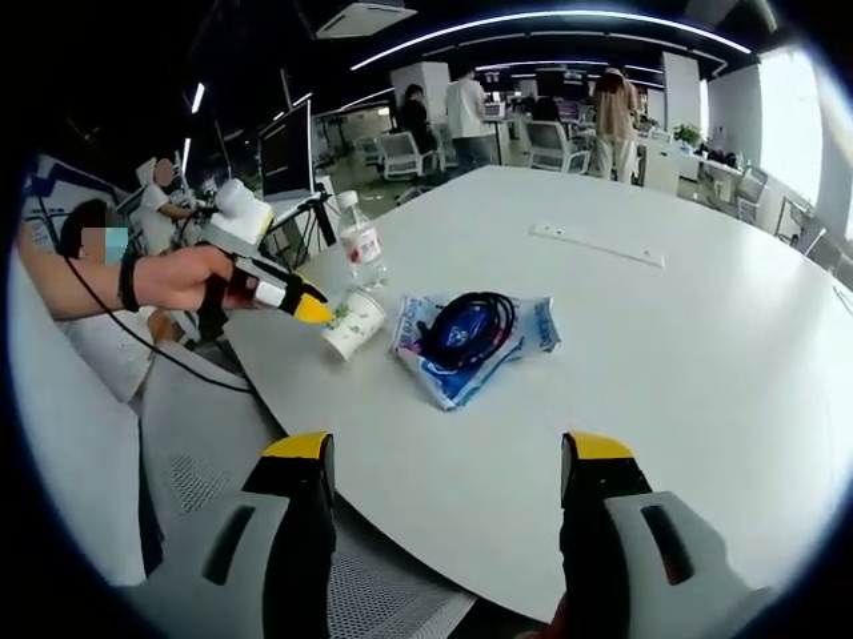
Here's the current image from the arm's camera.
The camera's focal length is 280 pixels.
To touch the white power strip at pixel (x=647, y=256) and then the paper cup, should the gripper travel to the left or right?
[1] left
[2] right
1
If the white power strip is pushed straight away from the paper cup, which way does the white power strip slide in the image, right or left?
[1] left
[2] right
2
